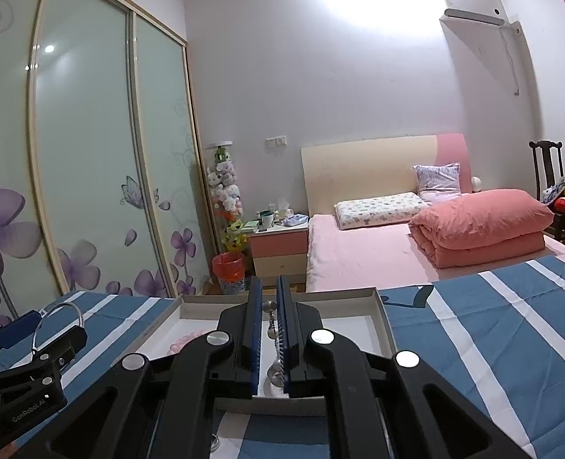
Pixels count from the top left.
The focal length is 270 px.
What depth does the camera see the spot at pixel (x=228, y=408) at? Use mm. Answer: It's about 233 mm away.
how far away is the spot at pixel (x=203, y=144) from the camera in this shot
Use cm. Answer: Approximately 228.6 cm.
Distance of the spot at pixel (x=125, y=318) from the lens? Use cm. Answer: The depth is 44.3 cm.
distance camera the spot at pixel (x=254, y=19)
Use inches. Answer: Somewhere near 76.6 in.
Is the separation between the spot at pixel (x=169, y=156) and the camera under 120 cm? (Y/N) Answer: N
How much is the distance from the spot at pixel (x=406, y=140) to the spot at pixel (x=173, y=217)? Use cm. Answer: Best guess: 190.0 cm.
